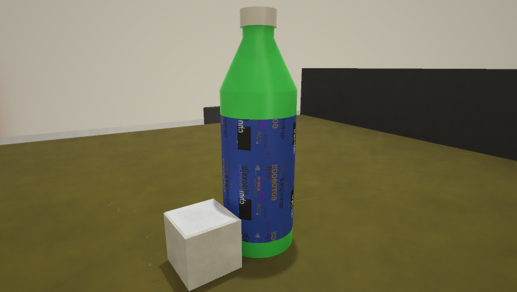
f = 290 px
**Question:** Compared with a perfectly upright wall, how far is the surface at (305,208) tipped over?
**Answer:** 90°.

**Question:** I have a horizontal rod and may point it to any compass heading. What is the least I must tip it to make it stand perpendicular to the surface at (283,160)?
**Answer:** 0°.

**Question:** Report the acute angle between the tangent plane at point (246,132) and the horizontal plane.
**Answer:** 90°.

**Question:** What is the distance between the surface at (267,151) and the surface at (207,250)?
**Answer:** 3.4 inches.

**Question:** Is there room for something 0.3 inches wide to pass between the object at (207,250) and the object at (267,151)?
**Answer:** No.

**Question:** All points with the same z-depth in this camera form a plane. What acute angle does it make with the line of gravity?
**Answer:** 15°.

